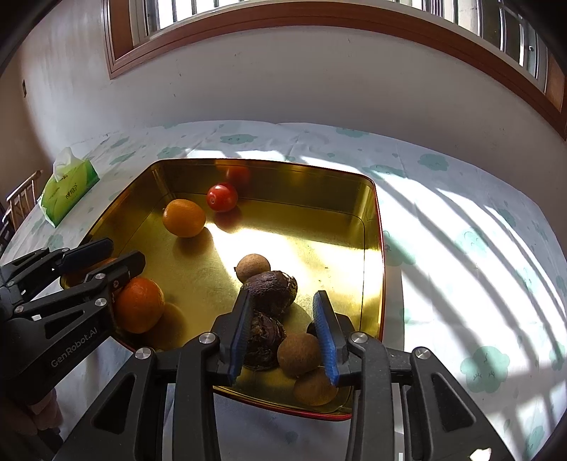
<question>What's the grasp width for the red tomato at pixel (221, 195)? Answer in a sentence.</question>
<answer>The true width of the red tomato at pixel (221, 195) is 1.2 in.</answer>
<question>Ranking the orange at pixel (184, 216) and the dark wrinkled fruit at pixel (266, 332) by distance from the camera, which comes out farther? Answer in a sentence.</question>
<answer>Depth comparison of the orange at pixel (184, 216) and the dark wrinkled fruit at pixel (266, 332): the farther is the orange.</answer>
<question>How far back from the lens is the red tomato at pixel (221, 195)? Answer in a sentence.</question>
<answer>The camera depth at the red tomato at pixel (221, 195) is 7.8 in.</answer>
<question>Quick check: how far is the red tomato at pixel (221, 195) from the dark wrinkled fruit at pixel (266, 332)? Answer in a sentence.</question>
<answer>The straight-line distance between the red tomato at pixel (221, 195) and the dark wrinkled fruit at pixel (266, 332) is 5.2 in.</answer>
